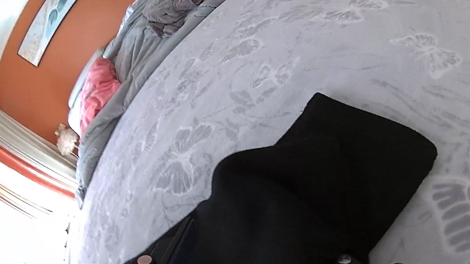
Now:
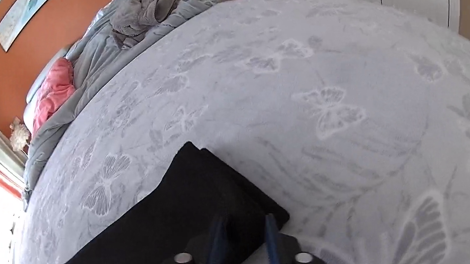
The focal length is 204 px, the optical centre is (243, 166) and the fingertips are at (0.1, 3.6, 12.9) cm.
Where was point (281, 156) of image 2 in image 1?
[405, 95]
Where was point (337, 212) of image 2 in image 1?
out of view
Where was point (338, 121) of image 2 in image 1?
[442, 62]
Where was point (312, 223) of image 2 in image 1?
[456, 160]
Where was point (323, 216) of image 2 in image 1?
[463, 152]
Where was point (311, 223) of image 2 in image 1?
[455, 160]
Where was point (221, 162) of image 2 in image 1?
[350, 106]
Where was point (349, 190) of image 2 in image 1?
out of view
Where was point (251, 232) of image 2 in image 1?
[406, 176]
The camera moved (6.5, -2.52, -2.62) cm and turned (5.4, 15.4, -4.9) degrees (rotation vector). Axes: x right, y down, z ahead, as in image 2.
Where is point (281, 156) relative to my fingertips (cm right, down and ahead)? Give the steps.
Match in image 1: (405, 95)
Lens distortion: too large to triangulate
Estimated depth ~ 17.9 cm
Right of the camera = (x - centre x) * depth / focal length = (281 - 243) * 17.9 / 204 = 3.3 cm
Down from the camera = (y - centre y) * depth / focal length = (156 - 166) * 17.9 / 204 = -0.9 cm
Offset = (right, down, depth) - fingertips = (3.3, -0.9, 17.9) - (0.1, 3.6, 12.9) = (3.2, -4.5, 5.0) cm
Between the fingers? no
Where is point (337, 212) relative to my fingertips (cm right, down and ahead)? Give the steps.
Match in image 1: out of view, so can't triangulate
Estimated depth ~ 13.4 cm
Right of the camera ~ 6.8 cm
Down from the camera ~ 3.4 cm
Offset = (right, down, depth) - fingertips = (6.8, 3.4, 13.4) - (0.1, 3.6, 12.9) = (6.7, -0.2, 0.5) cm
Between the fingers? no
